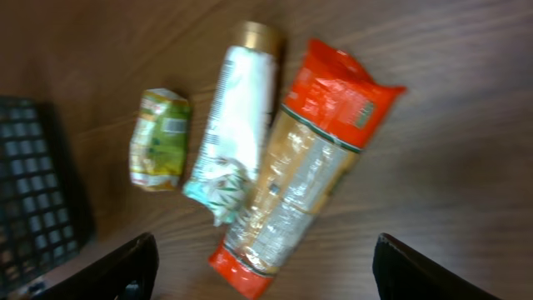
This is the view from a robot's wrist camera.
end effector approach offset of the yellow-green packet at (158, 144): 25.5 cm
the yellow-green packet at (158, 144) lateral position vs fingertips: left 14.2 cm
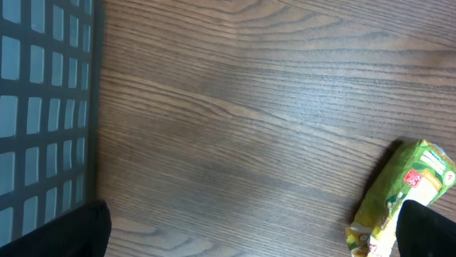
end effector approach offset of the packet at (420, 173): 14.4 cm
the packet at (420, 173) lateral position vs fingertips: right 16.6 cm
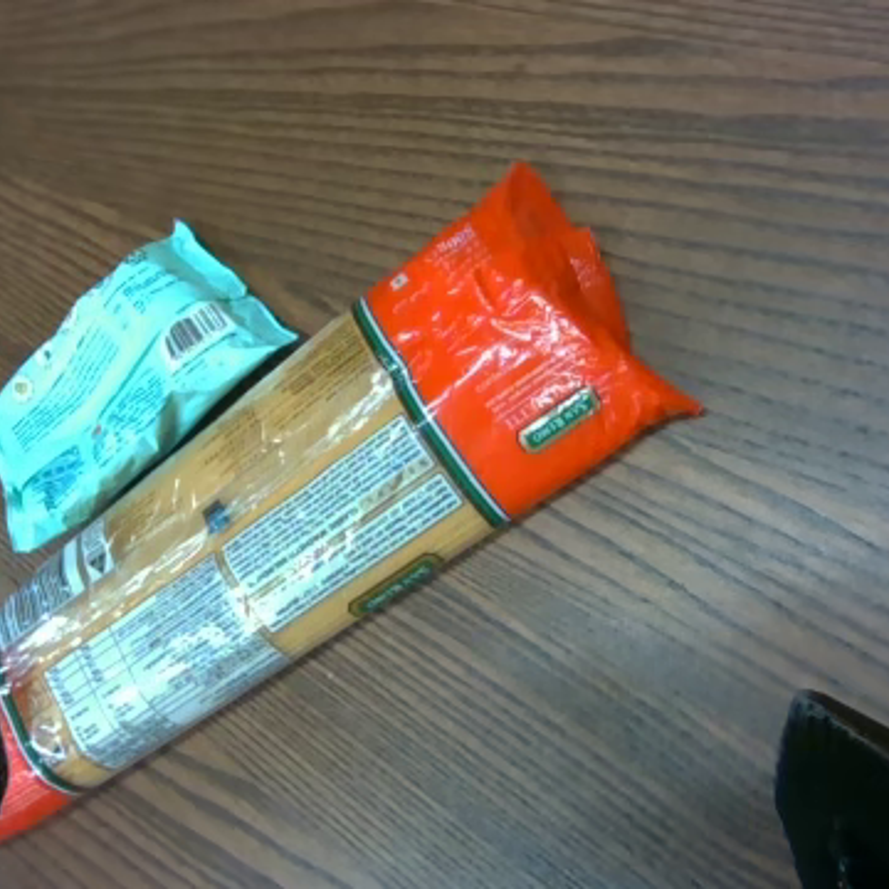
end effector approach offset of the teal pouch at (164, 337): 21.0 cm
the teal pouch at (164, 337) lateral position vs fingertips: left 8.2 cm
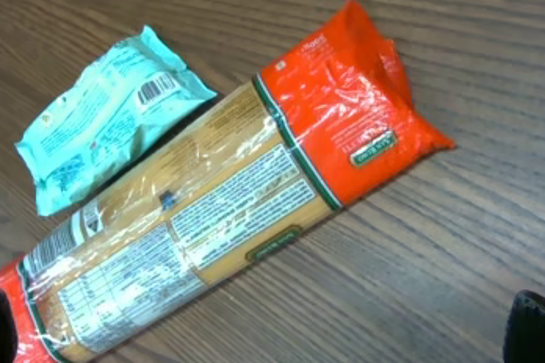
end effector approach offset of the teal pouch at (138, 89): 22.5 cm
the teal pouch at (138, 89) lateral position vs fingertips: left 7.5 cm
